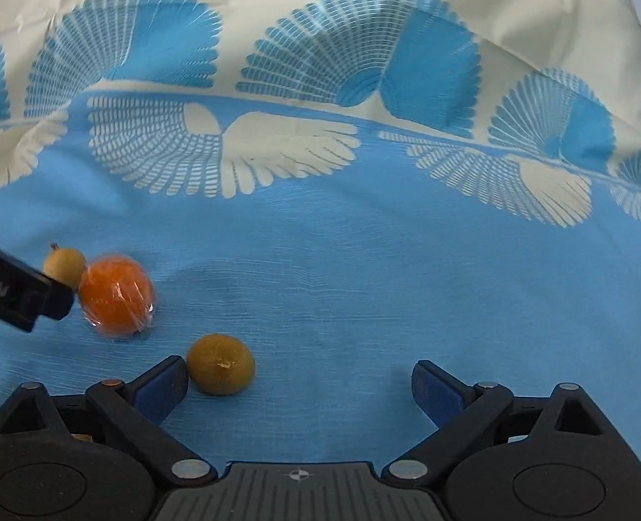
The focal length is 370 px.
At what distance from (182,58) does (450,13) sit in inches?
10.99

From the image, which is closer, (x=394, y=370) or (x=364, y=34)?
(x=394, y=370)

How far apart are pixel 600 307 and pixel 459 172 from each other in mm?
184

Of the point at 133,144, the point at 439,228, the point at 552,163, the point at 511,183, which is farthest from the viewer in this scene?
the point at 552,163

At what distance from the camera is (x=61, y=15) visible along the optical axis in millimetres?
279

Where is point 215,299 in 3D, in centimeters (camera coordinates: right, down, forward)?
(-5.3, 2.0, 18.2)

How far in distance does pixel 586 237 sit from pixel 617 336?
12.7cm

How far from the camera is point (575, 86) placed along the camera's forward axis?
15.64 inches

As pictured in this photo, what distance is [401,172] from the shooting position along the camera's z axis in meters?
0.313

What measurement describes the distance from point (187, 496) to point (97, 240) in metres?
0.204

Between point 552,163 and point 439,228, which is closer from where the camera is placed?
point 439,228

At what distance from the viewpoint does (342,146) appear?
1.085ft

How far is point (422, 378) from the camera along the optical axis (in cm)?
12.8

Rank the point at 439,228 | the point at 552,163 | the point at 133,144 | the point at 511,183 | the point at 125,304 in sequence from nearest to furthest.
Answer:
1. the point at 125,304
2. the point at 439,228
3. the point at 133,144
4. the point at 511,183
5. the point at 552,163

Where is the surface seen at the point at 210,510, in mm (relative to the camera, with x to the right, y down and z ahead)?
(-16, 37, 45)

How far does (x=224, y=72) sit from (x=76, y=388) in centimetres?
29.5

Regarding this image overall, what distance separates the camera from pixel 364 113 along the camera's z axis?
1.207 ft

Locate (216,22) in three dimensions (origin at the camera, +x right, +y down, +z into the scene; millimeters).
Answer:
(-100, -240, 305)

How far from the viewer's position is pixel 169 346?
15.8cm

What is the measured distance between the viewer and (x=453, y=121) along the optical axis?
393mm

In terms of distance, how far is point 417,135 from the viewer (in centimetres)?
37.6

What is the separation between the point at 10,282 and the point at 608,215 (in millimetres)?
513

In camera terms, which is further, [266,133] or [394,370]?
[266,133]
